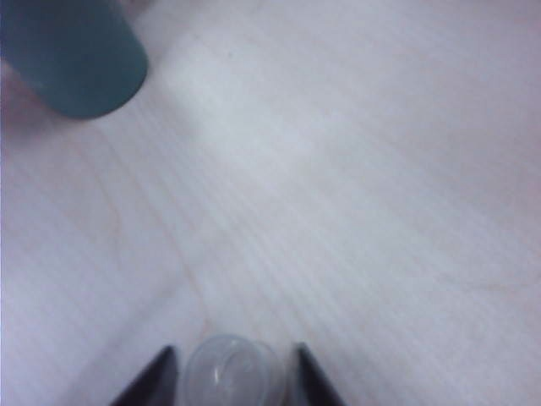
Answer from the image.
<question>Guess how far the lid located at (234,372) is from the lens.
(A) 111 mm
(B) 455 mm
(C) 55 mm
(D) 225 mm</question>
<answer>A</answer>
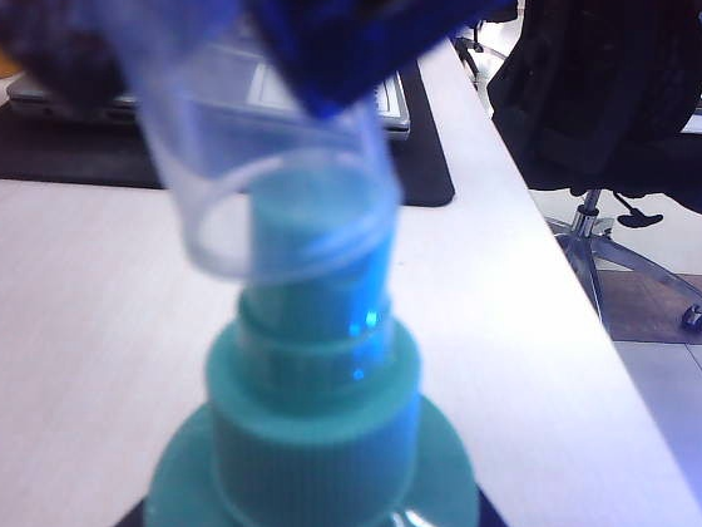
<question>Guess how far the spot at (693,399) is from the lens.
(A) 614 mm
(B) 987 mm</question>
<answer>B</answer>
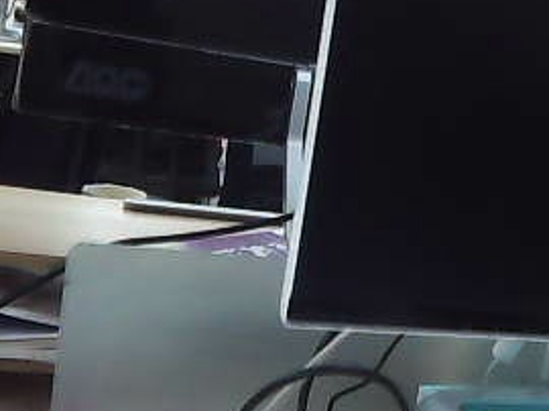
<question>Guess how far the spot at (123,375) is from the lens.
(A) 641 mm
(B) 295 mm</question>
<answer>A</answer>
